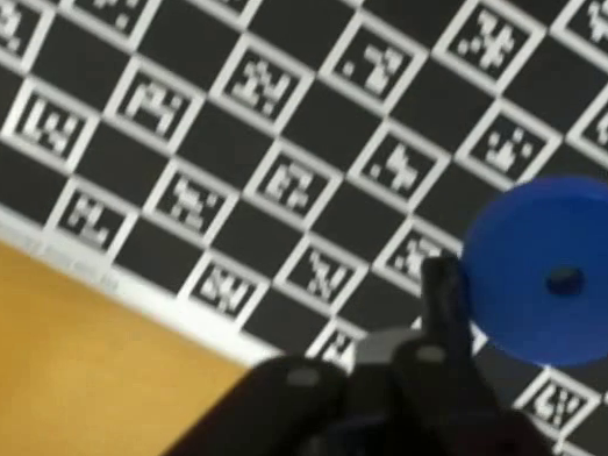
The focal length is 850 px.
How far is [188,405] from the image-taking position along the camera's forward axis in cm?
27.1

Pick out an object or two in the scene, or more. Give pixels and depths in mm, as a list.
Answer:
- blue disc (564, 327): 159 mm

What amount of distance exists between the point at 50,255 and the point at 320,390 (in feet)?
0.485

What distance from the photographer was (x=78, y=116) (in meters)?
0.223

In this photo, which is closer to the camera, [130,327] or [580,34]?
[580,34]

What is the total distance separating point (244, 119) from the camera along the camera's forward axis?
0.708ft

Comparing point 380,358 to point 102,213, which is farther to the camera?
point 102,213

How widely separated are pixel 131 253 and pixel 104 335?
0.116 ft

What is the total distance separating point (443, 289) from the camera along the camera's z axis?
14.8 cm

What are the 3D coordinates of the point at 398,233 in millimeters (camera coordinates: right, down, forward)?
(25, 1, 225)

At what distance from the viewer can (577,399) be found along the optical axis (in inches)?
9.55

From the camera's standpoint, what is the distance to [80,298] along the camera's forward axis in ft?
0.845

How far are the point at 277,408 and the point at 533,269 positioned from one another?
0.213 feet

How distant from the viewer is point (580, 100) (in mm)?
199

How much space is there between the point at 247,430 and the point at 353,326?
135 mm

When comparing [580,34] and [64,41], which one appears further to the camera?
[64,41]

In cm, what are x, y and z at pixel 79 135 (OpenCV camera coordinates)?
(-5.6, -2.4, 22.5)

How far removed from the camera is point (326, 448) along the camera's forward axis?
11.5 cm
